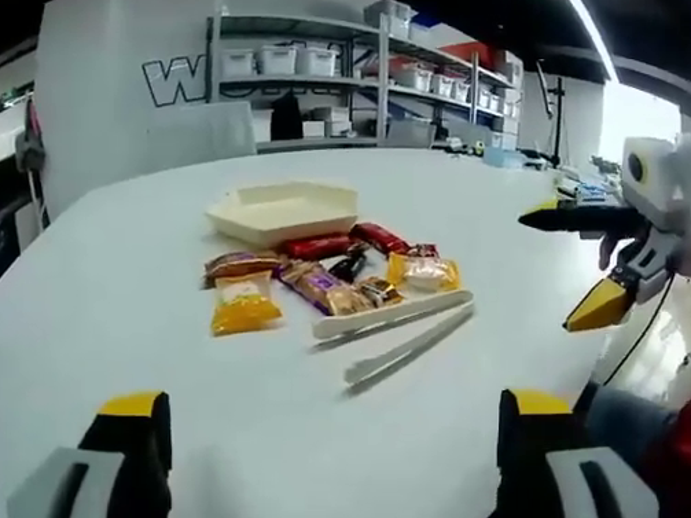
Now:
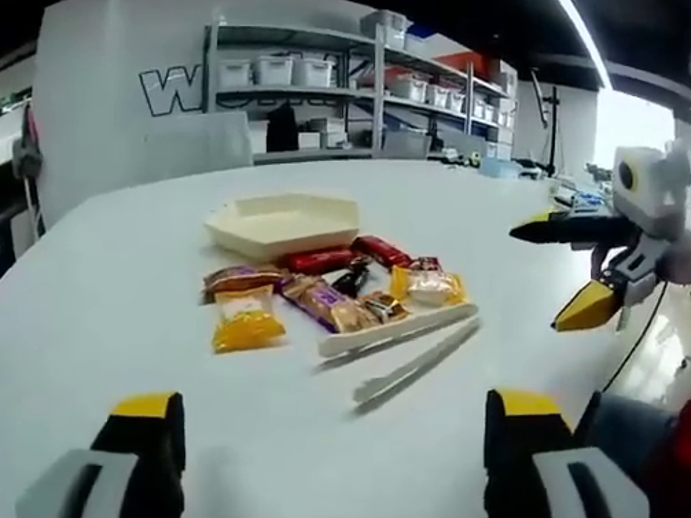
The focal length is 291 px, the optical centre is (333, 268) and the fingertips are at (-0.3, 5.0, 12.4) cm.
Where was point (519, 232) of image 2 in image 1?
[528, 219]
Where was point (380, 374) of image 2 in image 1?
[373, 356]
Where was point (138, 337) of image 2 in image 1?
[139, 323]
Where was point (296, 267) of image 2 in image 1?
[294, 253]
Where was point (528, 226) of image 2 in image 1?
[536, 213]
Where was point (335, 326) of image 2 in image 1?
[330, 309]
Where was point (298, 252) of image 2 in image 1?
[297, 238]
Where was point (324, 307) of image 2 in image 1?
[320, 291]
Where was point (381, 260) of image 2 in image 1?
[378, 246]
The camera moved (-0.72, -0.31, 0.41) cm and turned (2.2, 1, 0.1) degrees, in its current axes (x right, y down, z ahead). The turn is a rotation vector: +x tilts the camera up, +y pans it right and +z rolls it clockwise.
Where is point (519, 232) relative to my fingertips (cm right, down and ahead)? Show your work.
Same point in image 1: (528, 219)
Lens distortion: too large to triangulate
Depth ≈ 16.8 cm
Right of the camera ≈ 12.8 cm
Down from the camera ≈ -2.4 cm
From the fingertips = (right, down, depth) - fingertips = (12.8, -2.4, 16.8) - (-0.3, 5.0, 12.4) = (13.1, -7.4, 4.4) cm
Would closing now pinch that exact spot? no
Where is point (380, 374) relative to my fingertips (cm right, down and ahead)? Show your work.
Same point in image 1: (373, 356)
Lens distortion: too large to triangulate
Depth ≈ 18.1 cm
Right of the camera ≈ 3.1 cm
Down from the camera ≈ 7.0 cm
From the fingertips = (right, down, depth) - fingertips = (3.1, 7.0, 18.1) - (-0.3, 5.0, 12.4) = (3.4, 2.0, 5.7) cm
Would closing now pinch that exact spot? no
